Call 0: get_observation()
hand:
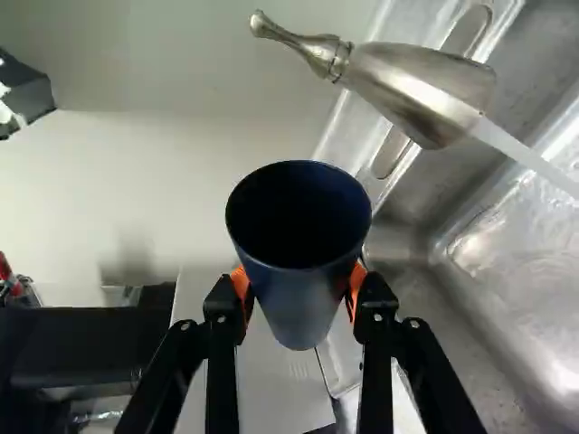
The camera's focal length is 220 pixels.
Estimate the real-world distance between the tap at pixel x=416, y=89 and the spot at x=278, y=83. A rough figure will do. 0.31 meters
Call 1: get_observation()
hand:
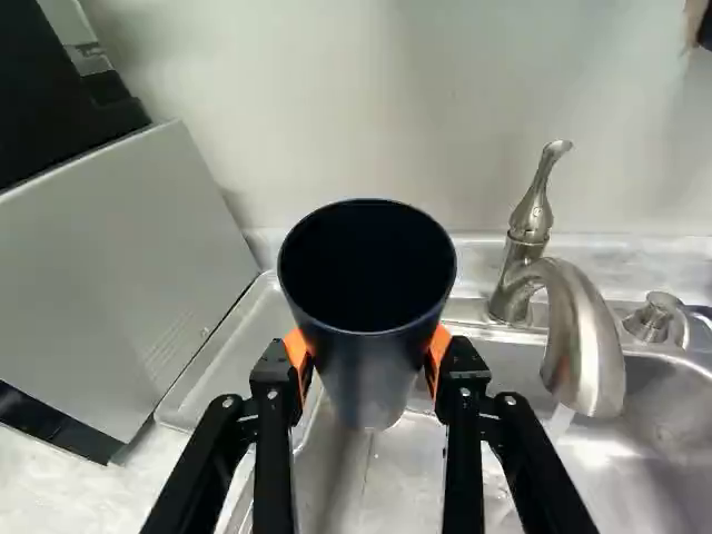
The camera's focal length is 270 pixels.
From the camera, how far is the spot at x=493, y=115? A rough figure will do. 0.35 meters
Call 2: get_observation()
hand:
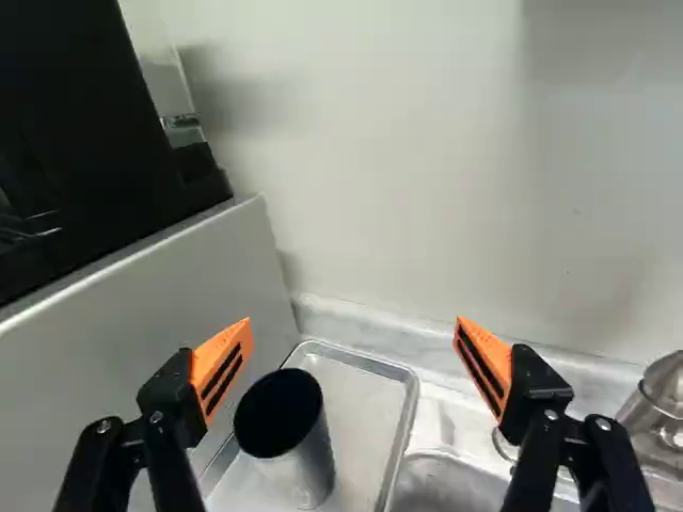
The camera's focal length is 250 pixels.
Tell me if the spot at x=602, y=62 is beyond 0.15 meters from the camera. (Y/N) Y
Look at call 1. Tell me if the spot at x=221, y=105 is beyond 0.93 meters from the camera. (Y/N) N
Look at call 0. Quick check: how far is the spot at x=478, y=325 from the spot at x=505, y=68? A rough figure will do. 0.40 meters
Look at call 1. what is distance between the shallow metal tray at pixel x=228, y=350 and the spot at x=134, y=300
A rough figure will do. 0.18 meters
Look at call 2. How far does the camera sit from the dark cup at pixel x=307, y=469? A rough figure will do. 0.25 meters
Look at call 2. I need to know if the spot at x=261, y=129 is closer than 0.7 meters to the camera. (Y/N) Y
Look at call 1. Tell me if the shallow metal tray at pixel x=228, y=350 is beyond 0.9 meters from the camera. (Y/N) N
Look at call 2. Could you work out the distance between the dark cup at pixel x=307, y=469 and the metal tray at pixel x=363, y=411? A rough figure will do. 0.17 meters
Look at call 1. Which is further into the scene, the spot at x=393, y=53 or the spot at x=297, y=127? the spot at x=297, y=127
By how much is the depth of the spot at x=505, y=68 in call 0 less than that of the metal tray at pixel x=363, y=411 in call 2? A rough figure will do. 0.13 meters
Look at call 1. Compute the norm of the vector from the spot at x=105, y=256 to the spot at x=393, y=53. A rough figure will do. 0.42 meters
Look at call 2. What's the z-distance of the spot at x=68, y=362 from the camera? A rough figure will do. 0.19 meters
